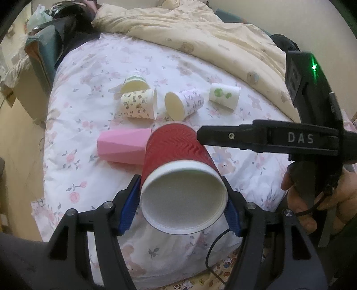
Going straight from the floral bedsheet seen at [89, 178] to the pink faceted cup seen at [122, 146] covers 9.3 centimeters.
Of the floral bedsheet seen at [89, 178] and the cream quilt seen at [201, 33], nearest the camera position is the floral bedsheet.
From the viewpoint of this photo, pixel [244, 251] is 4.1 centimeters away.
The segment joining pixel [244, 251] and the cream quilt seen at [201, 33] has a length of 71.7 centimeters.
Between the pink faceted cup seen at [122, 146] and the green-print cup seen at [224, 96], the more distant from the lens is the green-print cup.
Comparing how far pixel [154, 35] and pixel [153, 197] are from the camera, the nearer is pixel [153, 197].
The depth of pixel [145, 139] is 20.6 centimeters.
